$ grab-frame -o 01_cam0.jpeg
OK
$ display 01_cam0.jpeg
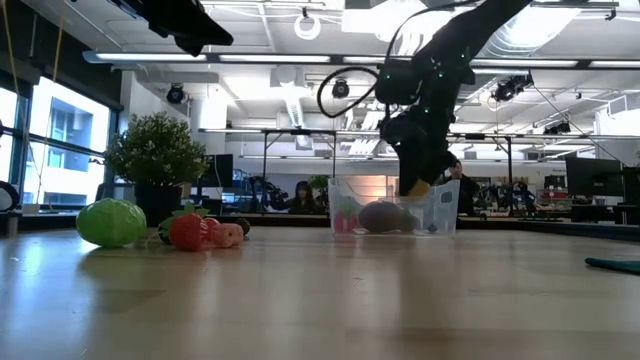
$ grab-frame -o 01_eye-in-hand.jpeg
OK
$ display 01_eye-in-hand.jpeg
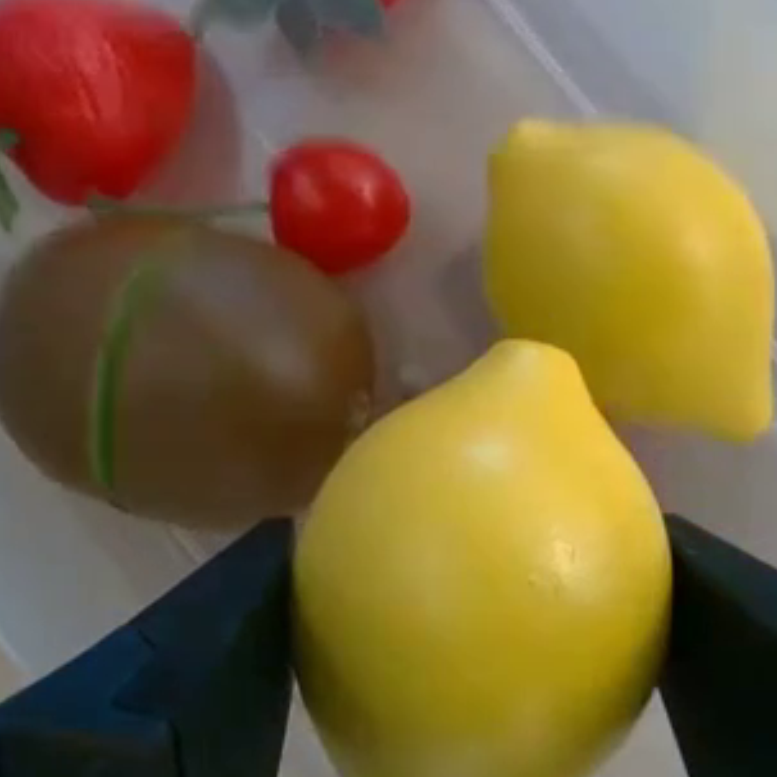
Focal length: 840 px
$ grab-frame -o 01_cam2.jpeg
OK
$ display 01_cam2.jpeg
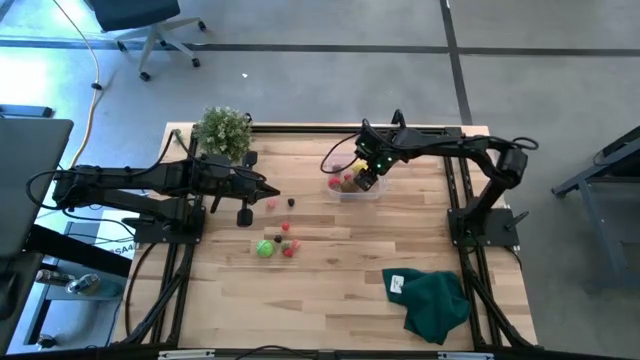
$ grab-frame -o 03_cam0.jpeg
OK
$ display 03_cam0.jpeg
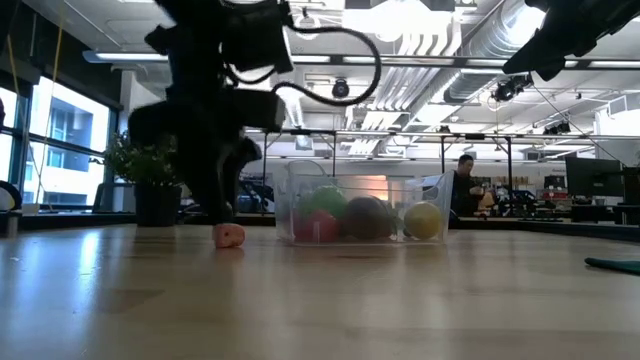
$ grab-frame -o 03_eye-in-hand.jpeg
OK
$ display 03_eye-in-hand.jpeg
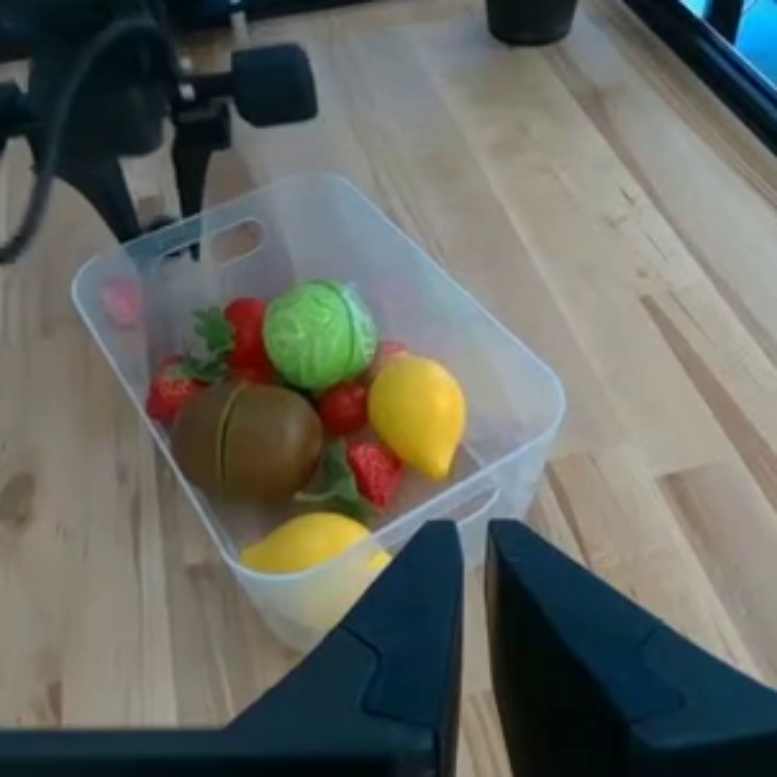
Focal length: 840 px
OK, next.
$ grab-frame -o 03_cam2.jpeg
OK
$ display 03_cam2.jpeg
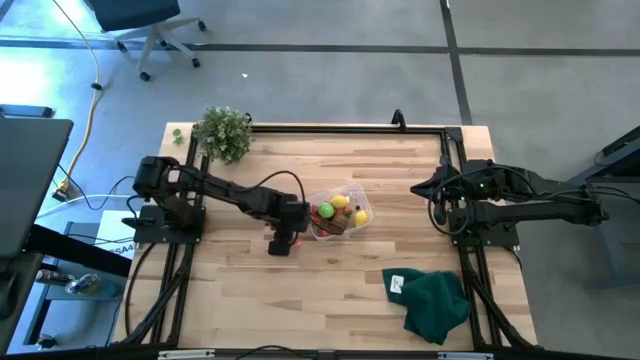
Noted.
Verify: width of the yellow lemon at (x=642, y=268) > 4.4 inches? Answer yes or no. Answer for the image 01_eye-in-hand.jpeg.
no
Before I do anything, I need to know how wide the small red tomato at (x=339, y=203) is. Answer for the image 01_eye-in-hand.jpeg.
1.0 inches
